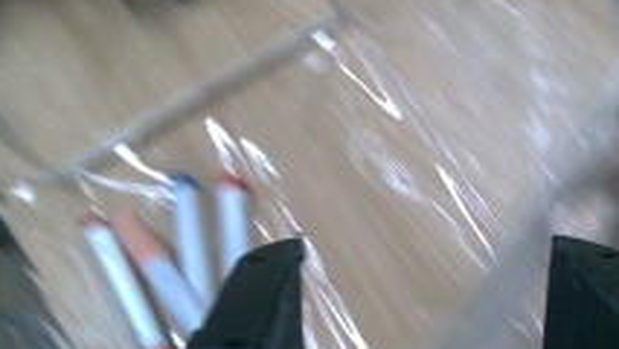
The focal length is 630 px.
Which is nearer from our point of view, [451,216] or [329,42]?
[451,216]

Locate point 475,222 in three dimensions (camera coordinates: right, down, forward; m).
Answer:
(0.090, 0.026, 0.336)

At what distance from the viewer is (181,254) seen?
350mm

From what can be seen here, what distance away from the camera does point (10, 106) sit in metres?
0.42

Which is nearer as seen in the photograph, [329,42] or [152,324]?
[152,324]

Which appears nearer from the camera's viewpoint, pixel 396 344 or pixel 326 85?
pixel 396 344

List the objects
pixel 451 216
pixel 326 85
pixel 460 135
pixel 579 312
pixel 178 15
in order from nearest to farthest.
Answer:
pixel 579 312 < pixel 451 216 < pixel 460 135 < pixel 326 85 < pixel 178 15

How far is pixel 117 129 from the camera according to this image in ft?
1.32

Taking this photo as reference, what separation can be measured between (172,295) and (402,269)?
12.1 centimetres

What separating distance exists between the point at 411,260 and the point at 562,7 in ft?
0.63

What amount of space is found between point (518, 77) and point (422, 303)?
5.94 inches

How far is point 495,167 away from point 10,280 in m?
0.29

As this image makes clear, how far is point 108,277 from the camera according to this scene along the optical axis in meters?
0.34

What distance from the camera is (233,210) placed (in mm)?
349

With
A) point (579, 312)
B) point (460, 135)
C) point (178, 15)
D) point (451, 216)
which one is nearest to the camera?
point (579, 312)

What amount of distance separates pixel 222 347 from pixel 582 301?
0.162 feet

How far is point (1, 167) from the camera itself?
0.40m

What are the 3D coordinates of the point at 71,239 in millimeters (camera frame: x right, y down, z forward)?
(-134, 38, 371)

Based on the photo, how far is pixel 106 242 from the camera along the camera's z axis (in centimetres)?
35.0

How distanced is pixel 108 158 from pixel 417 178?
18.3 cm

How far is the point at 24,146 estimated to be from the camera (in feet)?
1.33

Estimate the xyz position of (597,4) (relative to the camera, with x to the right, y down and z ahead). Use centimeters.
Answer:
(17.9, -10.5, 38.8)

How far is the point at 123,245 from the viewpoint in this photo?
35.6 cm
